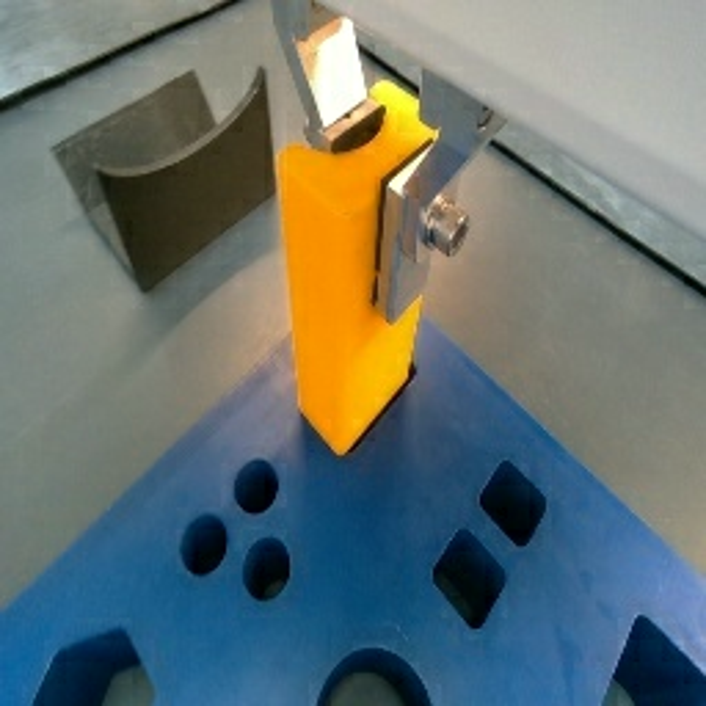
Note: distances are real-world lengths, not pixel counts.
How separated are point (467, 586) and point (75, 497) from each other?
20.3 cm

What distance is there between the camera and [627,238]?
1.081 ft

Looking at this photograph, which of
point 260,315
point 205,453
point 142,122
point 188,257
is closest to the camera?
point 205,453

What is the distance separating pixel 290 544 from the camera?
172mm

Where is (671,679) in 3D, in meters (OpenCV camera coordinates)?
(0.127, 0.095, 0.168)

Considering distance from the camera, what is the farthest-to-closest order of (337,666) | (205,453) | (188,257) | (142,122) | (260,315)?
(142,122) → (188,257) → (260,315) → (205,453) → (337,666)

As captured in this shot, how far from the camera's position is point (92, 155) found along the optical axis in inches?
12.41

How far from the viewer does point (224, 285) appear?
29.9cm

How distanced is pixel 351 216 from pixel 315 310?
0.036m

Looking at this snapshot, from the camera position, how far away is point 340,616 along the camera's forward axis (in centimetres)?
16.0

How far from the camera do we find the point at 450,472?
188mm

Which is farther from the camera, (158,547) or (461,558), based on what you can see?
(461,558)

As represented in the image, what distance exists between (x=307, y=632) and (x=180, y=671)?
45mm

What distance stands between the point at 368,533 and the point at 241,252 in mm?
196

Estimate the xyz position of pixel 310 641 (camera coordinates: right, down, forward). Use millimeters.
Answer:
(-13, 78, 156)

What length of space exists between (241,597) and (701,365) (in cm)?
30.4

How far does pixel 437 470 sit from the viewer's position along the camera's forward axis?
0.188m

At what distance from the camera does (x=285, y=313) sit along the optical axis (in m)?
0.289

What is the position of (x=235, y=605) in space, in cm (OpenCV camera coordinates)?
(-4.1, 7.0, 16.1)

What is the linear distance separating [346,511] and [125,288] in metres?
0.208

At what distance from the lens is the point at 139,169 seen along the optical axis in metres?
0.255

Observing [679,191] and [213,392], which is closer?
[679,191]
